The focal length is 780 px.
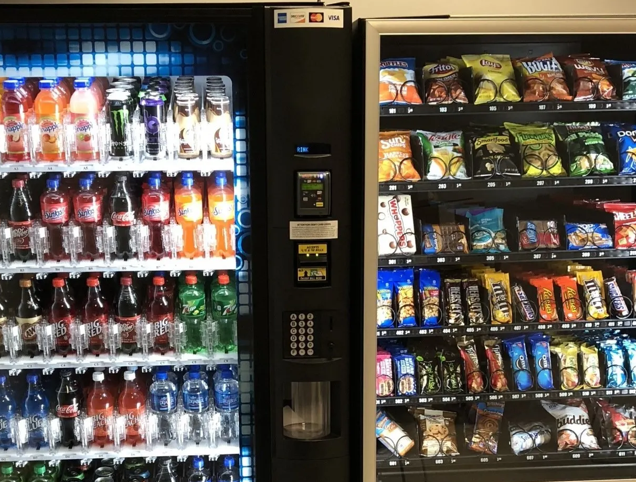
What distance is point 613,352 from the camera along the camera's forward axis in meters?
2.73

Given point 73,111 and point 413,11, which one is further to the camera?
point 413,11

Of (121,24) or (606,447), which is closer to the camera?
(121,24)

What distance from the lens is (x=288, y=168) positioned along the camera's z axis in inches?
90.5

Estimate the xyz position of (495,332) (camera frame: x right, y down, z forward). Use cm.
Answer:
(60, 31, 264)

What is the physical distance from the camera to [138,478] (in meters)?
2.58

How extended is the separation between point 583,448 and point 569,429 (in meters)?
0.08

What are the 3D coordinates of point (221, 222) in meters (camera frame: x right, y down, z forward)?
(-0.31, -0.06, 2.51)

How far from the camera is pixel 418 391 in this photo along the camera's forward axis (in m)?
2.68

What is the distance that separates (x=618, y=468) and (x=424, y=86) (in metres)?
1.44

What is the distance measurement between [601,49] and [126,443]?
6.98ft

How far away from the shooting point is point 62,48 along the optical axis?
234 centimetres

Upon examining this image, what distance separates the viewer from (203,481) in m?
2.59

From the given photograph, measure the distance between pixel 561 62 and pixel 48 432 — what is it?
2109mm

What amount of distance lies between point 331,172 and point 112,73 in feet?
2.39

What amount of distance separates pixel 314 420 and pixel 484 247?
31.8 inches

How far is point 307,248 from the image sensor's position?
2332 mm

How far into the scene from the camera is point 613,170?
263cm

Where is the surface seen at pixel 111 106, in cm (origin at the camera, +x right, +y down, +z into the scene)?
(-64, -42, 245)

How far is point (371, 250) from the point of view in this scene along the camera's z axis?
2389 mm
